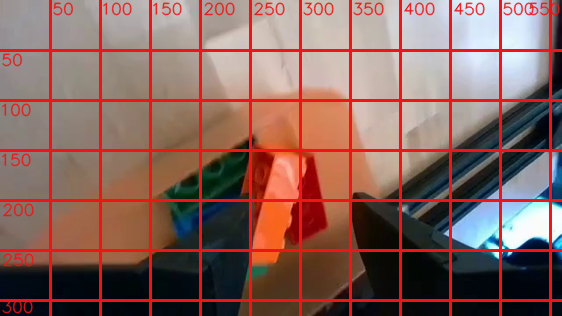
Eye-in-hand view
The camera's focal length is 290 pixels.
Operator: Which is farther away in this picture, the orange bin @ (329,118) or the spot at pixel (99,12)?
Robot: the orange bin @ (329,118)
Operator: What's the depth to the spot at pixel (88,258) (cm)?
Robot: 17.3 centimetres
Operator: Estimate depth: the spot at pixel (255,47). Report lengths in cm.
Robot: 18.4 centimetres
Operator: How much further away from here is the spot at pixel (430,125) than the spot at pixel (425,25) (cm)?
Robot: 3.8 centimetres
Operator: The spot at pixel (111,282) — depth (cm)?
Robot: 3.4 centimetres
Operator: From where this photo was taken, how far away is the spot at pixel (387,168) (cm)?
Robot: 26.9 centimetres
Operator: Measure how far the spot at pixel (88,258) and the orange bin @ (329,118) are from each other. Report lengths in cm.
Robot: 18.8 centimetres
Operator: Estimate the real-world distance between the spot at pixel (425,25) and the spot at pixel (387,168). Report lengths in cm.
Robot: 12.8 centimetres
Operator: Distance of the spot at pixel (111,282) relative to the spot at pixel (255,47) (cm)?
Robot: 17.3 centimetres
